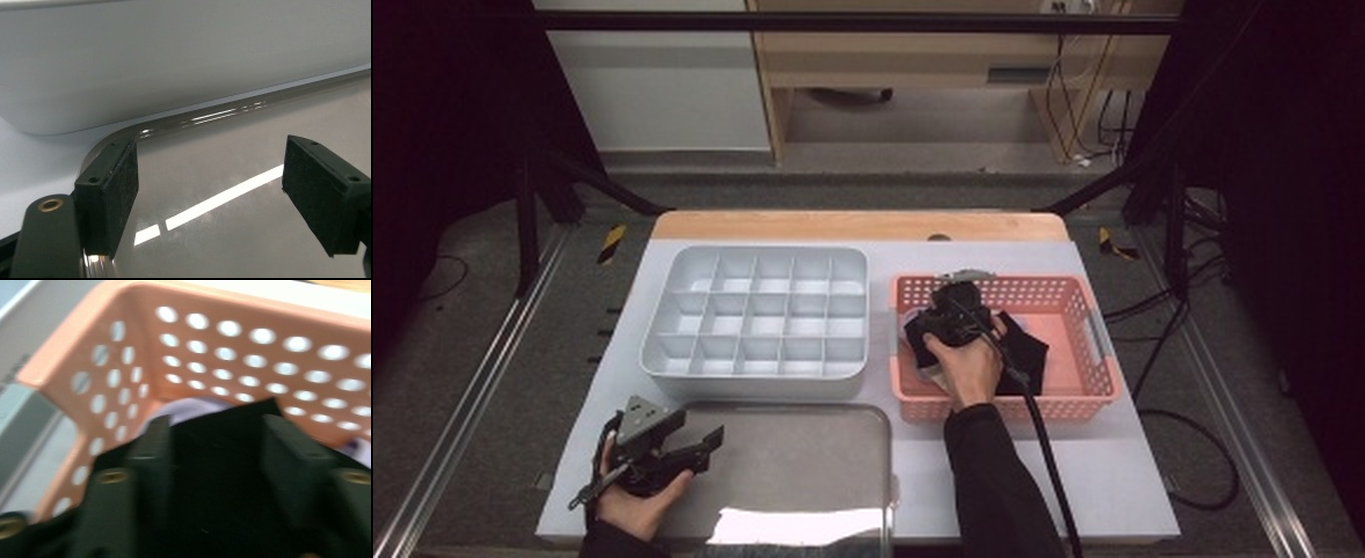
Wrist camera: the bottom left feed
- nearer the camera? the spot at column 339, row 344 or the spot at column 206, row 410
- The spot at column 339, row 344.
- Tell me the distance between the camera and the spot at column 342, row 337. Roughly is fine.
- 10 cm.
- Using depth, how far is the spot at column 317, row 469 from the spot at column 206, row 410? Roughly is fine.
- 9 cm.
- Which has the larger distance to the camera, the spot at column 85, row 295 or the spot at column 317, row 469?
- The spot at column 85, row 295.
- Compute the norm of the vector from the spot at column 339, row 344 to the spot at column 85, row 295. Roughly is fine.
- 14 cm.
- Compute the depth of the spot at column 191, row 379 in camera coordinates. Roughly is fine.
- 15 cm.
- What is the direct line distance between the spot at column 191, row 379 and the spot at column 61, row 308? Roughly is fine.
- 8 cm.
